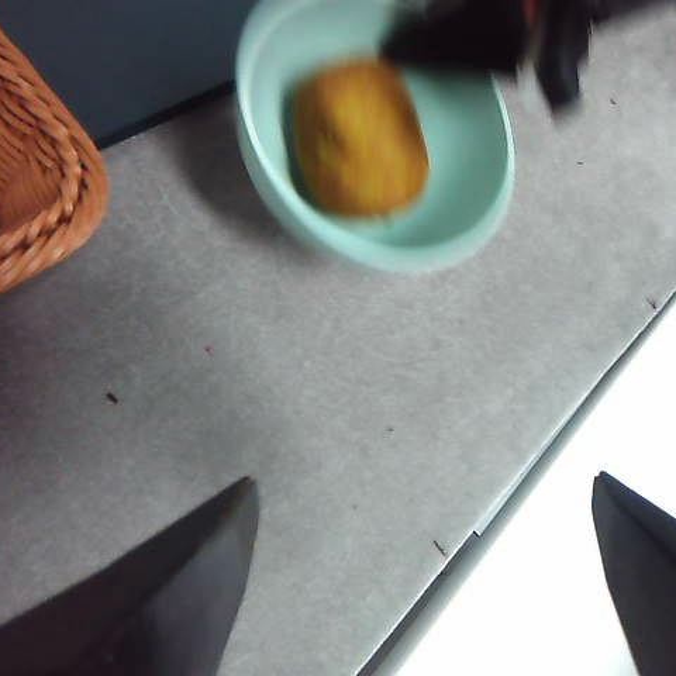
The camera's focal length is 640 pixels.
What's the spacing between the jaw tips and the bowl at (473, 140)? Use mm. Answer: 247 mm
